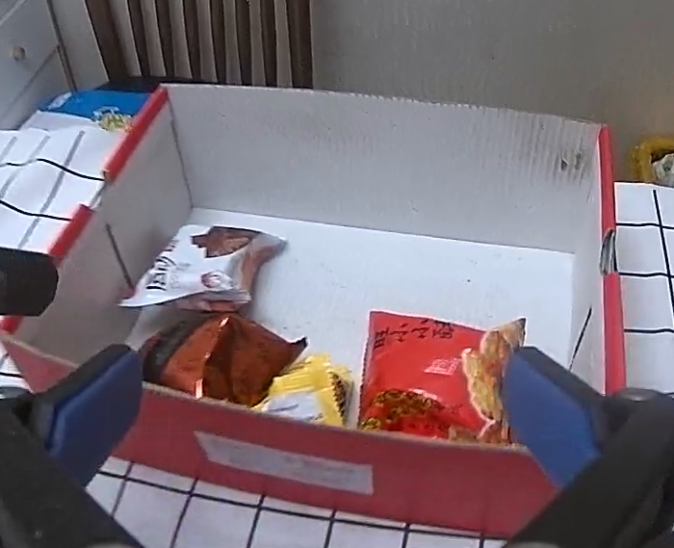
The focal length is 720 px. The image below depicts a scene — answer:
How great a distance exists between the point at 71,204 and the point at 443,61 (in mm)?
832

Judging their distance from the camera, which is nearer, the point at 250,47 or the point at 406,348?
the point at 406,348

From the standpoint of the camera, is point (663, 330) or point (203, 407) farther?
point (663, 330)

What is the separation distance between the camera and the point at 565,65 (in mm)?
1165

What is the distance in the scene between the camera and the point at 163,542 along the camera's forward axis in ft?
1.141

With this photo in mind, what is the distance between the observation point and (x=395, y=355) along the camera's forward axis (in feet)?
1.174

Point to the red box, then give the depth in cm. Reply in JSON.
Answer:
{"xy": [342, 474], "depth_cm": 31.0}

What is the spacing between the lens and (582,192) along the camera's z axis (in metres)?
0.423

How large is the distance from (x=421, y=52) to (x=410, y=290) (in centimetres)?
83.4

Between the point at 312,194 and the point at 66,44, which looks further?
the point at 66,44

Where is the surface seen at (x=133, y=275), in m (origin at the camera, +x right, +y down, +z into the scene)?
(-0.126, 0.003, 0.433)

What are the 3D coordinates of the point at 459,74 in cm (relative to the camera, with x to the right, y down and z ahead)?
(21.6, -34.6, 121.1)

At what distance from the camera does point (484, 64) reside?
46.73 inches

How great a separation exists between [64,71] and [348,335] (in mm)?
1058

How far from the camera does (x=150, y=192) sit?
442mm

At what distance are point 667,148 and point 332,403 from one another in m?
1.099

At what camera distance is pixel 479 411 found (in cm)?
32.9

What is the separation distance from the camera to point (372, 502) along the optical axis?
0.335 m
